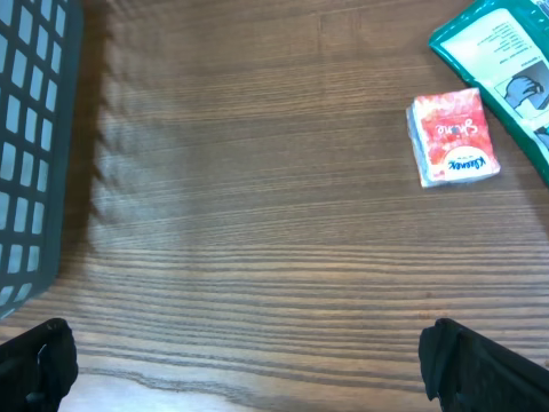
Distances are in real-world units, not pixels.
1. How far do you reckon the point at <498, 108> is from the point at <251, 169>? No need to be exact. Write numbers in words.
two hundred fourteen millimetres
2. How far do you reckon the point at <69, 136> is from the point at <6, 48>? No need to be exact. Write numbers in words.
one hundred five millimetres
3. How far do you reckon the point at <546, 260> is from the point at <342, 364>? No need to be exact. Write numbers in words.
one hundred eighty-seven millimetres
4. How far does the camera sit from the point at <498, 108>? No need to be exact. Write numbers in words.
three hundred sixteen millimetres
